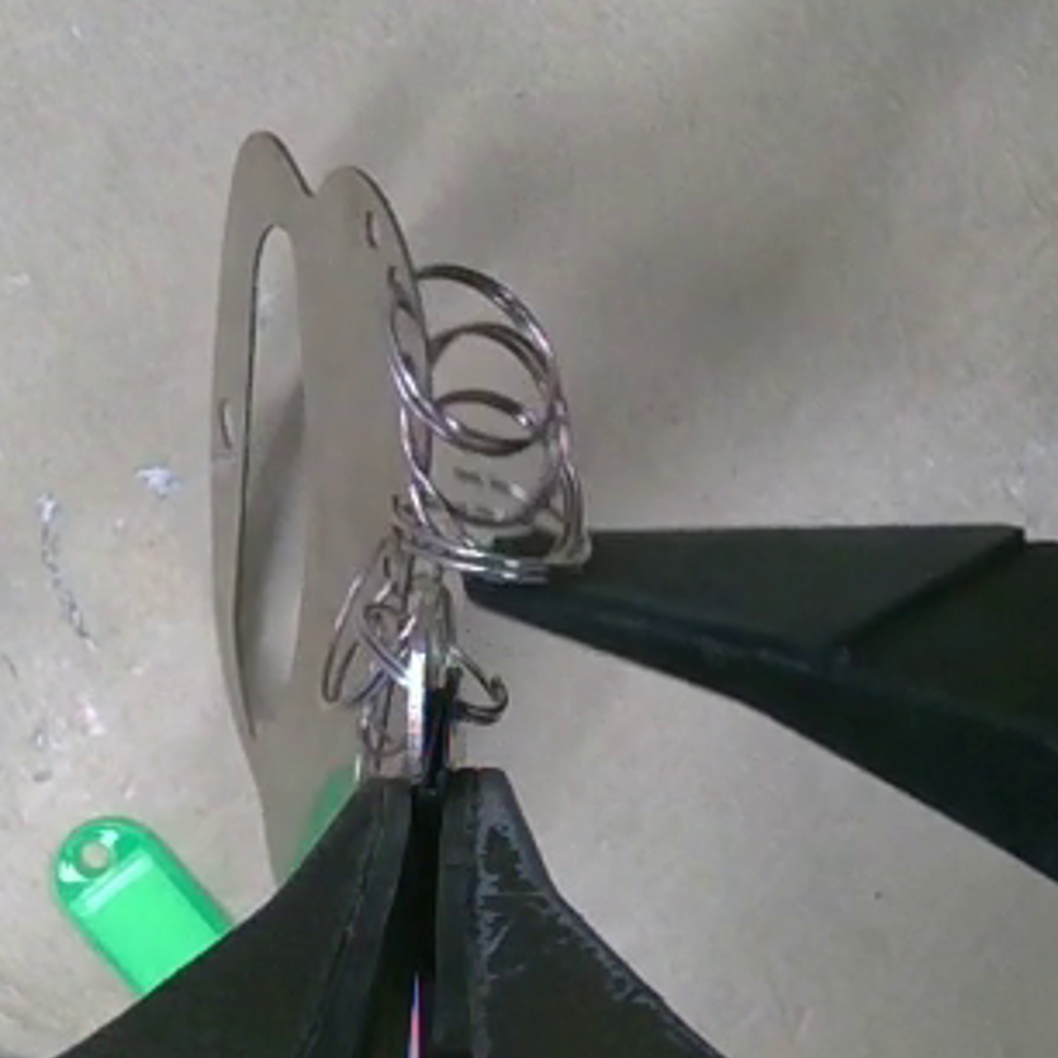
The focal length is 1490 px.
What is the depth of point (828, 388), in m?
0.284
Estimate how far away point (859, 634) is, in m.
0.154
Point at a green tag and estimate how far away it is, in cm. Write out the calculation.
Position in the image: (133, 897)
Opposite edges: (89, 934), (174, 859)
Apparent span = sqrt((174 - 89)**2 + (934 - 859)**2) = 113 px
Actual span ~ 2.2 cm
Distance from the camera = focal length * actual span / apparent span = 1490 * 2.2 / 113 = 29.0 cm
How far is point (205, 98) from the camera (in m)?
0.267
